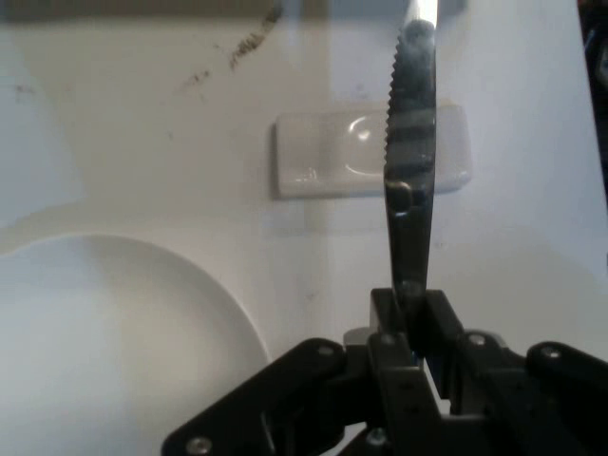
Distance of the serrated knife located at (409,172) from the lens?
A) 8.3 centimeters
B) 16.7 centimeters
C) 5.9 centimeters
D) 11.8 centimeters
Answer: B
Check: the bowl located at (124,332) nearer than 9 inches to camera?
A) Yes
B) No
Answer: B
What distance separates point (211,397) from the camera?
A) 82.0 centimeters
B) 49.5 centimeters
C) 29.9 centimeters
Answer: C
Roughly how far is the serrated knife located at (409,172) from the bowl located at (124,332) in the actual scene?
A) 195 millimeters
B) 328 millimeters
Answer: A
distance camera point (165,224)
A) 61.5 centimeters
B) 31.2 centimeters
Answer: B
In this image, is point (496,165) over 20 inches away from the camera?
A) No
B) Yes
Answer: A
